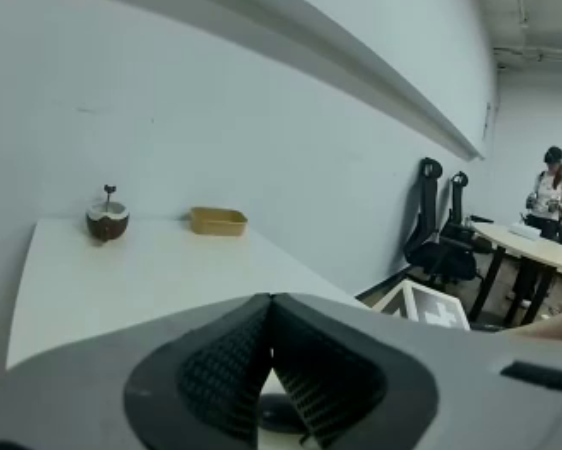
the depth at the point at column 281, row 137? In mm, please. About 919mm
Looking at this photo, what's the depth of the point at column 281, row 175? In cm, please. About 99.0cm
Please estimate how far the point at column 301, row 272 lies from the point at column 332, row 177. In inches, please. About 26.8in
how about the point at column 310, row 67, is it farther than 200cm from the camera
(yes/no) No
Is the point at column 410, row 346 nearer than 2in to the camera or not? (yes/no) No
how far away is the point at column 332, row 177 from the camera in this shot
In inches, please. About 47.8in
